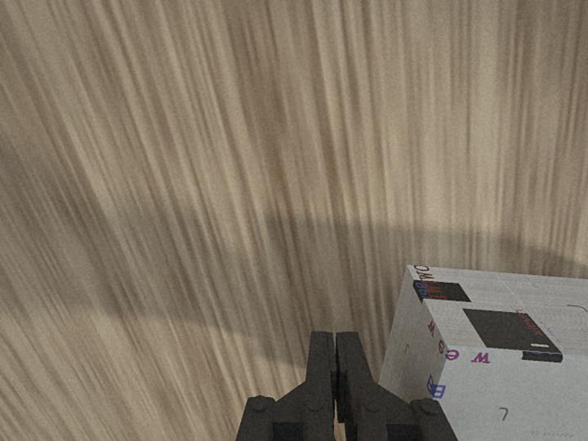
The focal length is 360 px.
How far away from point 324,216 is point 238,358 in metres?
0.07

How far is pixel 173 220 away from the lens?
127 millimetres

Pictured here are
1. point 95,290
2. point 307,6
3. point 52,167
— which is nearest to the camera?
point 307,6

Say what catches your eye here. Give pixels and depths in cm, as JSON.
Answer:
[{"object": "box", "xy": [493, 352], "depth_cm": 9.4}]

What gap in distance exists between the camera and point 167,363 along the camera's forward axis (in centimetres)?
15.5

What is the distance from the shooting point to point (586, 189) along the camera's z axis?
0.12 meters

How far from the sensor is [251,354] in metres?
0.15

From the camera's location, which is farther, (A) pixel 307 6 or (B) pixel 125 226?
(B) pixel 125 226

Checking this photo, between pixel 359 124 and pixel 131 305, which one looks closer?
pixel 359 124

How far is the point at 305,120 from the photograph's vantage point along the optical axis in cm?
11.2

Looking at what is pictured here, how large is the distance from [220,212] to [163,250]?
27 mm

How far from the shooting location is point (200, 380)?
15.8 centimetres

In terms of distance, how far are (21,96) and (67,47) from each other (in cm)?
2.3

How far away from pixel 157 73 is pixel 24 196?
66 millimetres

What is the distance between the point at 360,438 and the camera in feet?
0.29

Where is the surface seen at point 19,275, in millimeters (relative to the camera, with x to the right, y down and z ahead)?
(-106, 21, 138)

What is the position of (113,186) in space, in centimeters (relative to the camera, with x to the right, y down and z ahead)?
(-6.2, -1.2, 12.2)

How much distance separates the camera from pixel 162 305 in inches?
5.59
